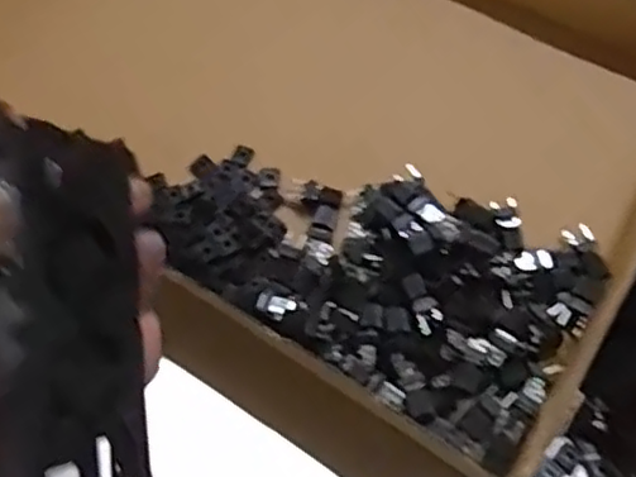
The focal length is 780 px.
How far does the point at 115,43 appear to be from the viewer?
0.56 meters

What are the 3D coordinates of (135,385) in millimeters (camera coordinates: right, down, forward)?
(-70, 55, 308)

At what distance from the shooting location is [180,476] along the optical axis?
0.41 m

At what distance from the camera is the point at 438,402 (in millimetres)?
438

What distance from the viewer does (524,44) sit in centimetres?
56.0

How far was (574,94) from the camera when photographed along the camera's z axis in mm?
549

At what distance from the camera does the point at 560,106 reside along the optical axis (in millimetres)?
554

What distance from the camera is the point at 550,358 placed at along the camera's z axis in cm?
44.6

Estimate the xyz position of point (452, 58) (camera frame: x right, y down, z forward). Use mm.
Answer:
(98, -133, 574)

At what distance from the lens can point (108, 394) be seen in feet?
0.95

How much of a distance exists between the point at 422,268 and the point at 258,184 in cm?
11.8

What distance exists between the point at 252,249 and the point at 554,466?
0.656 ft

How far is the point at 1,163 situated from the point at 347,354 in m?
0.22

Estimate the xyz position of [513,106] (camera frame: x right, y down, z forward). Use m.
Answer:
(0.140, -0.096, 0.565)

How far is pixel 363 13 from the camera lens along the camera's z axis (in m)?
0.57

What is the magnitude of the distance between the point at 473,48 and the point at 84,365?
39.5cm
